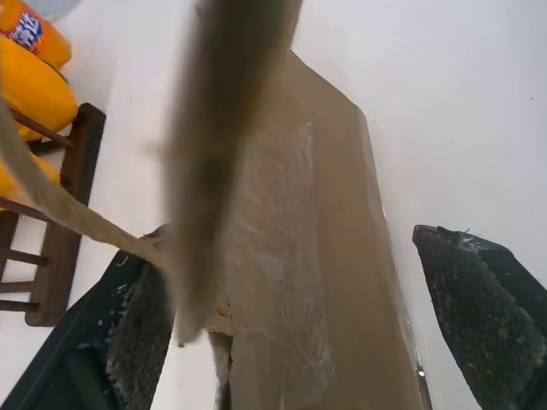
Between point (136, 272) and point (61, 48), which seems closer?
point (136, 272)

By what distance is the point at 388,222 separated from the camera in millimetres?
209

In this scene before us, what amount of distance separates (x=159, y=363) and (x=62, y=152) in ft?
1.052

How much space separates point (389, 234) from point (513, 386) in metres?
0.146

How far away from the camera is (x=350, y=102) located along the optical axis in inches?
9.28

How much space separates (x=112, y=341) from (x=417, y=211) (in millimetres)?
184

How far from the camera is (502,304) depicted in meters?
0.066

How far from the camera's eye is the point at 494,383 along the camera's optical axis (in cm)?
6.9

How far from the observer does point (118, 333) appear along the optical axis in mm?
63

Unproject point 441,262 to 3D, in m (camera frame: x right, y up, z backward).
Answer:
(0.043, -0.015, -0.088)

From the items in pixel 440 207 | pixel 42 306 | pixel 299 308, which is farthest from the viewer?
pixel 42 306

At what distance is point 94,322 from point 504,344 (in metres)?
0.076

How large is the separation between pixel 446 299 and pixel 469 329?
0.035 feet

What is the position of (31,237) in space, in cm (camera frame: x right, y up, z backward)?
(-23.3, -3.1, -33.0)

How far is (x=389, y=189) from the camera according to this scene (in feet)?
0.706

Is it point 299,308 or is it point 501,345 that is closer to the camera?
point 501,345

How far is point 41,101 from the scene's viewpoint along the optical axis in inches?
11.04

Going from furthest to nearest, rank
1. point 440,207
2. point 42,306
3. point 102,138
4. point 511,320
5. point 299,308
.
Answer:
point 102,138 → point 42,306 → point 440,207 → point 299,308 → point 511,320

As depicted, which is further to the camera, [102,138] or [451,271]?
[102,138]

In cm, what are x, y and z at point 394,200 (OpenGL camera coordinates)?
(7.4, 0.3, -21.2)

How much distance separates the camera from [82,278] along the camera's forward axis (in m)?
0.301

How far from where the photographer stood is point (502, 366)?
66 millimetres
